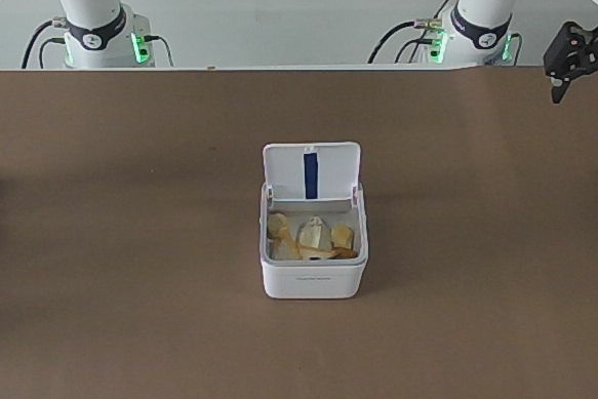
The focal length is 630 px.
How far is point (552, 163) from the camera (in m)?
1.11
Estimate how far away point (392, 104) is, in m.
1.20
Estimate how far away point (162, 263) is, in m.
0.99
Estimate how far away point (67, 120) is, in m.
1.16
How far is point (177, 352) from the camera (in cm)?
90.3
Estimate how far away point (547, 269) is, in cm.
99.0
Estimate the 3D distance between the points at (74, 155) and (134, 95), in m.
0.17
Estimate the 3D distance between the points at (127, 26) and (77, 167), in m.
0.39
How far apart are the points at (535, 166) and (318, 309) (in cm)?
47.5
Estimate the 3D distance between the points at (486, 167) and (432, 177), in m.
0.10
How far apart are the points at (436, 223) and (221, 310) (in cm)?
38.0
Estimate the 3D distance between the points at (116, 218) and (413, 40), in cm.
80.7
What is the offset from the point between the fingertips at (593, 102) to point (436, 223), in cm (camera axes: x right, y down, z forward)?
-12.1, 15.9, 29.4
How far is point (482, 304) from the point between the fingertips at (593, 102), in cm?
35.6
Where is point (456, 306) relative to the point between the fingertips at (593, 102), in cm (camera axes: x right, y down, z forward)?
-10.9, 28.1, 20.6
